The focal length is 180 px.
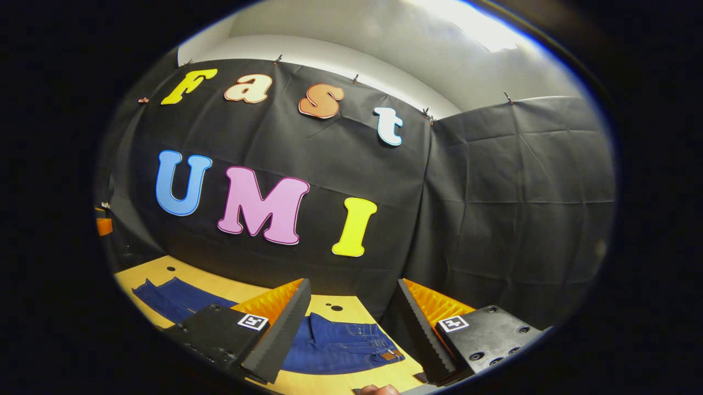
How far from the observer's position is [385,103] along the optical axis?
897 mm

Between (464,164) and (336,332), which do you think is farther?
(464,164)

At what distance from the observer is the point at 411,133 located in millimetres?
950

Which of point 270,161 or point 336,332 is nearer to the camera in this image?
point 336,332

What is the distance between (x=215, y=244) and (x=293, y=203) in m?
0.423

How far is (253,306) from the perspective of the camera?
0.079 meters

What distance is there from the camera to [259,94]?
2.089 feet

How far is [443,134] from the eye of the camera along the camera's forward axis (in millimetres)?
961

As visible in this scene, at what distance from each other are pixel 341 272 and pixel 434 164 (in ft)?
2.796

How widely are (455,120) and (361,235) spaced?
3.334 feet

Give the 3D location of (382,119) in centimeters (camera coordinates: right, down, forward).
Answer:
(16.7, -52.1, 86.9)

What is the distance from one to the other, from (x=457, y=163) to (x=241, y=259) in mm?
1206

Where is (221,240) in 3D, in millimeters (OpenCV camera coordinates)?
(-556, 185, 576)

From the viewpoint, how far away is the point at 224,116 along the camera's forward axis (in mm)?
566

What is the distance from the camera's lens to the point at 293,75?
2.297ft

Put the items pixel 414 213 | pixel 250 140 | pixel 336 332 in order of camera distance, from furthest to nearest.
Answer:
1. pixel 414 213
2. pixel 250 140
3. pixel 336 332

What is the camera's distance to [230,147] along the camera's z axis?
1.942 ft

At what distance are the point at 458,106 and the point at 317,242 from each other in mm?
1970

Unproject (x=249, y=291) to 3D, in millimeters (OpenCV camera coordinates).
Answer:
(-451, 444, 575)

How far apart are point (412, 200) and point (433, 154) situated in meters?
0.380

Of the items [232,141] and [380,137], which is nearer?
[232,141]

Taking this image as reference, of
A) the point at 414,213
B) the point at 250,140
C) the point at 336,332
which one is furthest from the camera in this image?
the point at 414,213

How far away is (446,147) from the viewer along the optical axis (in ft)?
3.029
